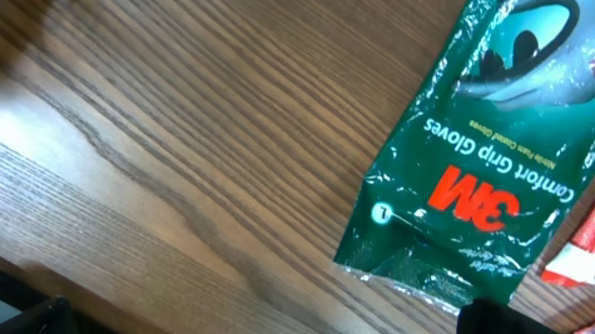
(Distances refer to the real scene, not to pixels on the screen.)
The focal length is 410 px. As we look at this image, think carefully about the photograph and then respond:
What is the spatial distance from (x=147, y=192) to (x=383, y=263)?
6.42 inches

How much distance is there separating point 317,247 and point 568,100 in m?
0.181

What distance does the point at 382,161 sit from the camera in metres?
0.262

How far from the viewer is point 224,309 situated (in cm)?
29.4

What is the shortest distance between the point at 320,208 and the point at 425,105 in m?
0.094

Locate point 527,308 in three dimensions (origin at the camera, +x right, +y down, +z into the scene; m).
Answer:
(0.175, 0.108, 0.315)

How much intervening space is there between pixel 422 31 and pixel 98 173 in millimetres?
224

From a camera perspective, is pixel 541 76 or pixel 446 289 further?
pixel 446 289

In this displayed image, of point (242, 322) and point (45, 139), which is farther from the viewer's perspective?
point (242, 322)

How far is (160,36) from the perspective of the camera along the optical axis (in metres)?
0.240

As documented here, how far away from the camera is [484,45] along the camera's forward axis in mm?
244

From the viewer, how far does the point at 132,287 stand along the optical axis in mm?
283

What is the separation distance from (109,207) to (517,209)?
270mm

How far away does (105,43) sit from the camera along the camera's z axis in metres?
0.238

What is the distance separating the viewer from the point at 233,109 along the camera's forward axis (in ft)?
0.837

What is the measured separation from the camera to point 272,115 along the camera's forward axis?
0.258m

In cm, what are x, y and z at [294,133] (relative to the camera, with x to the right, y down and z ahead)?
(-0.2, -2.2, 26.2)

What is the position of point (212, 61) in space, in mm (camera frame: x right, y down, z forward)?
(-52, -64, 246)

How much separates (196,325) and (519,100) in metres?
0.266

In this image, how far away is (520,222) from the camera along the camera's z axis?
0.276 meters

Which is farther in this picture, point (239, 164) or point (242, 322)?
point (242, 322)
